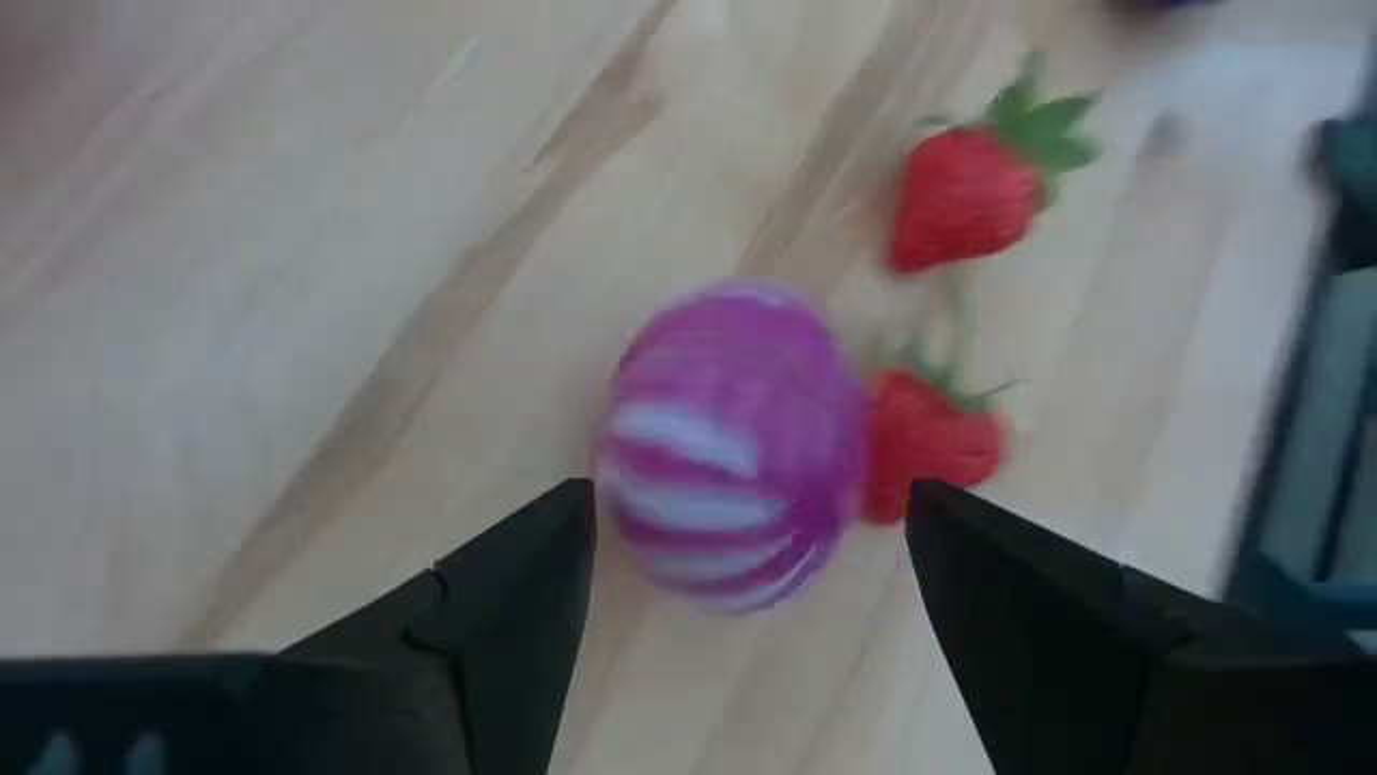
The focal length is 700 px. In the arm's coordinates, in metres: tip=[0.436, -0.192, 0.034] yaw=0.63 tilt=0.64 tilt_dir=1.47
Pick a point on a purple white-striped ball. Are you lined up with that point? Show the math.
Purple white-striped ball: at (732, 474)
Going straight down, the gripper lands at: (758, 515)
Offset right in the image ≈ -0.008 m
Offset up in the image ≈ 0.007 m
Image right, in the arm's axes = (cos(yaw), sin(yaw)) = (cos(0.63), sin(0.63)) = (0.808, 0.589)
Image up, in the arm's axes = (-sin(yaw), cos(yaw)) = (-0.589, 0.808)
Move = offset right × image right + offset up × image up = -0.008 × (0.808, 0.589) + 0.007 × (-0.589, 0.808) = (-0.011, 0.001) m
New position = tip + move = (0.436, -0.192) + (-0.011, 0.001) = (0.425, -0.191) m
Distance to move = √((-0.011)² + 0.001²) = 0.011 m
Lined up (within 0.02 m)? 0.011 < 0.02, so yes
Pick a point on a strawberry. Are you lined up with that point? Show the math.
Strawberry: at (928, 431)
Going straight down, the gripper lands at: (758, 515)
Offset right in the image ≈ 0.044 m
Offset up in the image ≈ 0.015 m
Image right, in the arm's axes = (cos(yaw), sin(yaw)) = (cos(0.63), sin(0.63)) = (0.808, 0.589)
Image up, in the arm's axes = (-sin(yaw), cos(yaw)) = (-0.589, 0.808)
Move = offset right × image right + offset up × image up = 0.044 × (0.808, 0.589) + 0.015 × (-0.589, 0.808) = (0.027, 0.038) m
New position = tip + move = (0.436, -0.192) + (0.027, 0.038) = (0.463, -0.154) m
Distance to move = √(0.027² + 0.038²) = 0.047 m
Lined up (within 0.02 m)? 0.047 ≥ 0.02, so no
